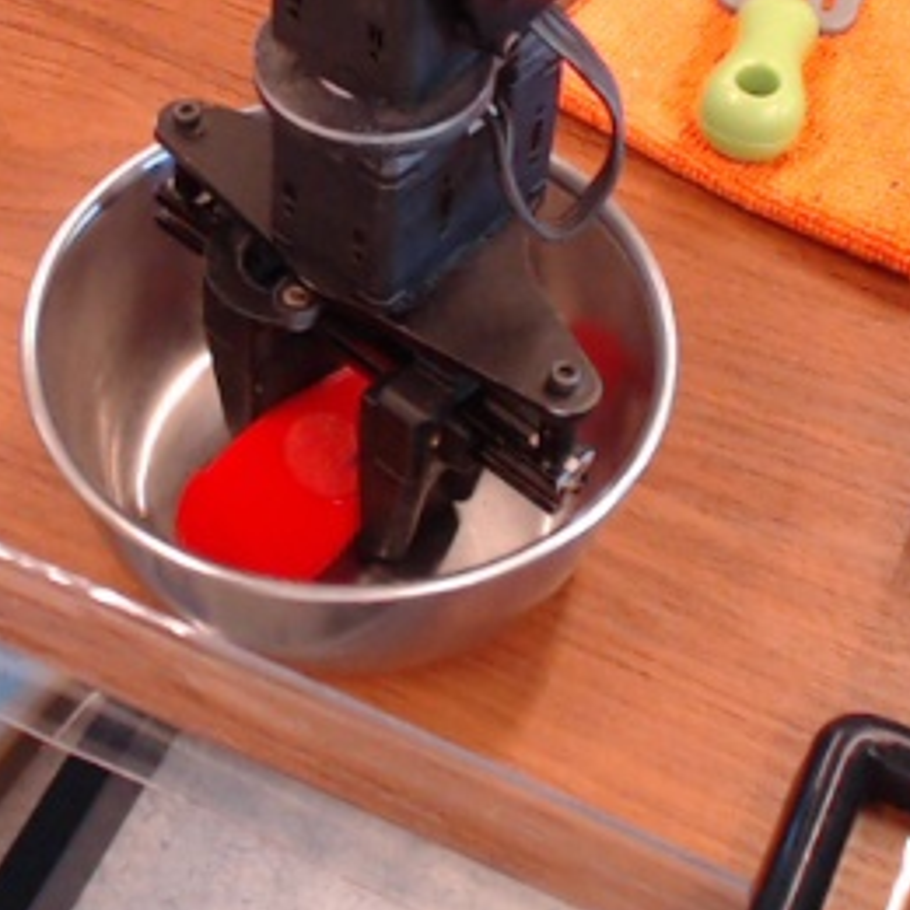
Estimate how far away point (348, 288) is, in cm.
36.7
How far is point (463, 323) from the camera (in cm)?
36.6
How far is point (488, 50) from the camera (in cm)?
32.9
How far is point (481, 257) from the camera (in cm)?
37.7
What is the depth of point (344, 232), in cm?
35.9
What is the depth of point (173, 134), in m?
0.40
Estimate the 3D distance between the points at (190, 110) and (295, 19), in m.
0.07
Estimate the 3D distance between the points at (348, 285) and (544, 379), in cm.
3.7
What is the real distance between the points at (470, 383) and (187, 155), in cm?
7.1
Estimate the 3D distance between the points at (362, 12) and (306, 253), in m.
0.06
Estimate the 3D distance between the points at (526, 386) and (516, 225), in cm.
3.7
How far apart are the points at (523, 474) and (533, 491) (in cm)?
0.4
